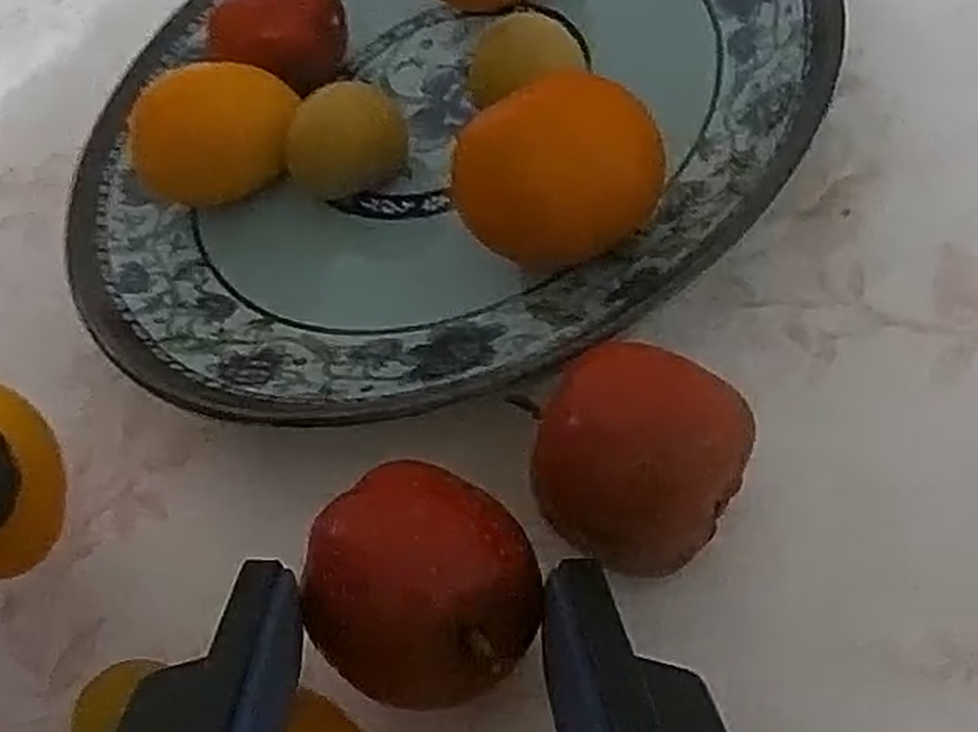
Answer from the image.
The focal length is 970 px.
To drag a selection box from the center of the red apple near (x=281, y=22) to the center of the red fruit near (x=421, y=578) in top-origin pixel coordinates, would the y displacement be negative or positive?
Positive
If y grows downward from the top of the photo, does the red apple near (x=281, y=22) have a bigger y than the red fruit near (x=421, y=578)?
No
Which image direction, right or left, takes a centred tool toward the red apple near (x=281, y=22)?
Left
